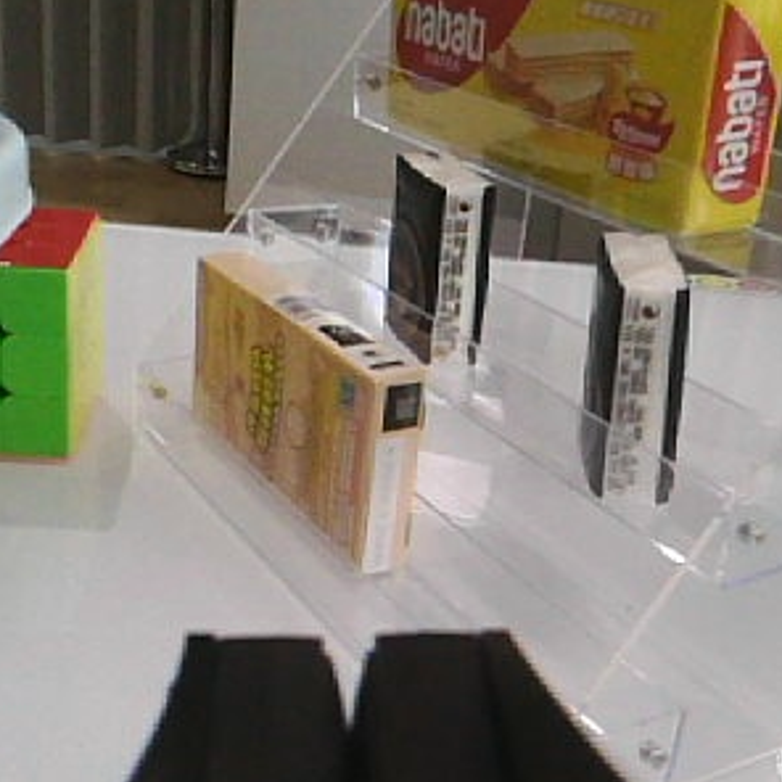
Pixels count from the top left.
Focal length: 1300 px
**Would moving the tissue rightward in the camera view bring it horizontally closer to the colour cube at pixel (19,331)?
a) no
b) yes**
a) no

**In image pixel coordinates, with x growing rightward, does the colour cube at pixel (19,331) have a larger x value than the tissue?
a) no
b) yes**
a) no

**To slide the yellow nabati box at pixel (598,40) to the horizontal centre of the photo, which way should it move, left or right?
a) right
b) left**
b) left

